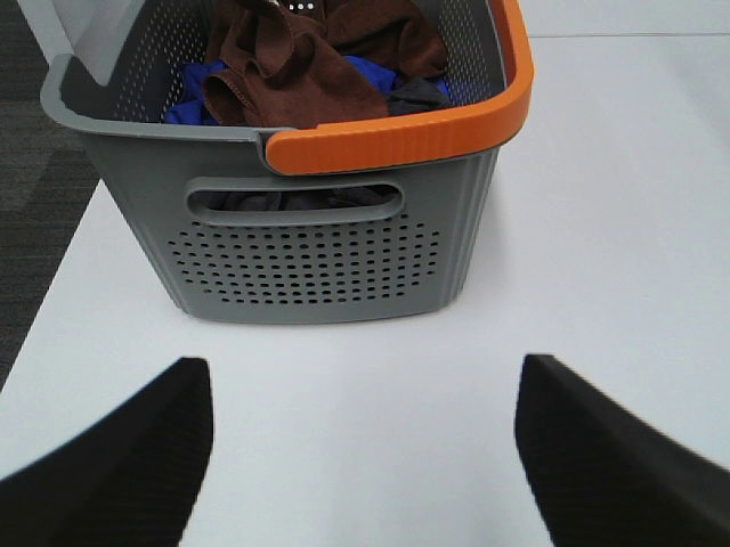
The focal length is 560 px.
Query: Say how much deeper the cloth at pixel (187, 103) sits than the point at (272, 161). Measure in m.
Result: My estimate is 0.19 meters.
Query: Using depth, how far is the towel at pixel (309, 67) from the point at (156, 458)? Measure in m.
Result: Around 0.39 meters, point to point.
